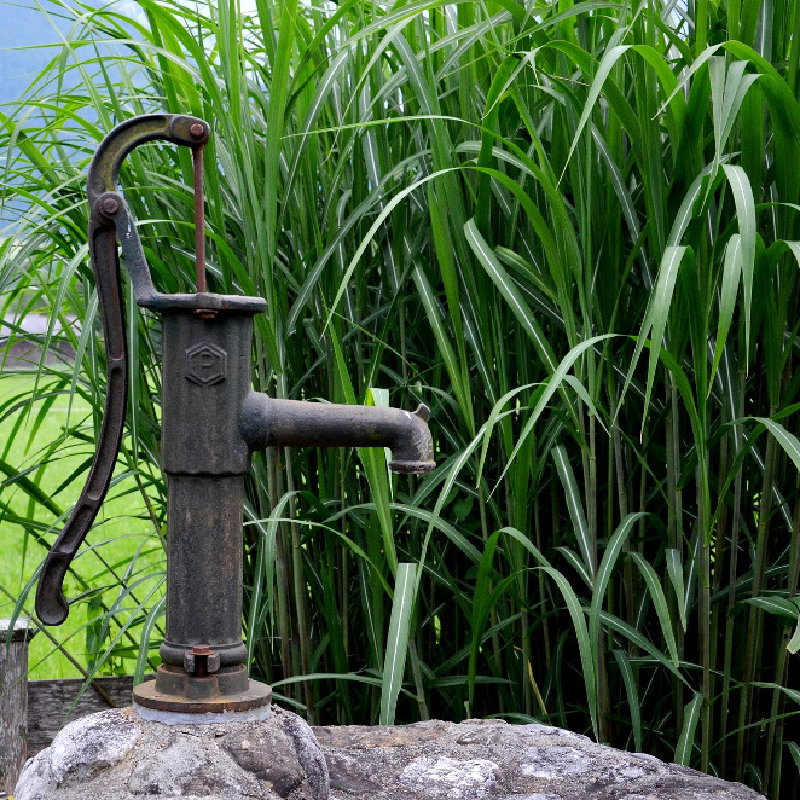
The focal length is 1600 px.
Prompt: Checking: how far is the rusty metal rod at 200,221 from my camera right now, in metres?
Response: 1.819 m

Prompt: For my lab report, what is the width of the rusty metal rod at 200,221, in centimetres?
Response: 1.4 cm

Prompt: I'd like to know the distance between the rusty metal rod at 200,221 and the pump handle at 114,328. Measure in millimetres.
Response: 157 mm

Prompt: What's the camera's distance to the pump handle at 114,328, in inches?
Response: 70.5 in

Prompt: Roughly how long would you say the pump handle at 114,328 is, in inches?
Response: 22.8 in

